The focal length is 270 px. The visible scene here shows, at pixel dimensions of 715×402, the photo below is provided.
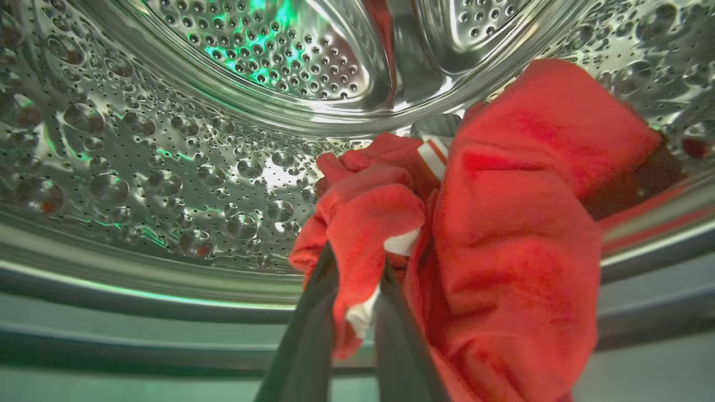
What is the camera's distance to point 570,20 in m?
0.222

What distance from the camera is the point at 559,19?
0.227 metres

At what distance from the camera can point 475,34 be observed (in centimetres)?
25.4

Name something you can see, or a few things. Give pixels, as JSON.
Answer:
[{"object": "clothes", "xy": [514, 234]}, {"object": "perforated steel drum", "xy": [167, 183]}]

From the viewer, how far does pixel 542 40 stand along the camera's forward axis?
0.781 feet
